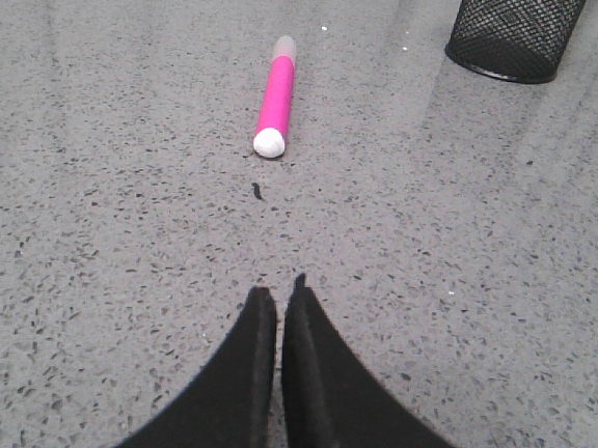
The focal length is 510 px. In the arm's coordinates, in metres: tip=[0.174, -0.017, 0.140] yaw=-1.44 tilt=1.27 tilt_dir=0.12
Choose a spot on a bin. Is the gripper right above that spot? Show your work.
Bin: pixel (526, 10)
Going straight down, the gripper lands at: (270, 414)
Gap right in the picture ≈ 0.160 m
Gap up in the picture ≈ 0.258 m
Picture right, in the arm's axes = (cos(yaw), sin(yaw)) = (cos(-1.44), sin(-1.44)) = (0.130, -0.991)
Picture up, in the arm's axes = (-sin(yaw), cos(yaw)) = (0.991, 0.130)
Move = gap right × picture right + gap up × picture up = 0.160 × (0.130, -0.991) + 0.258 × (0.991, 0.130) = (0.276, -0.125) m
Target = tip + move = (0.174, -0.017) + (0.276, -0.125) = (0.450, -0.142) m
Length of the move = √(0.276² + (-0.125)²) = 0.303 m
Lined up (within 0.02 m)? 0.303 ≥ 0.02, so no
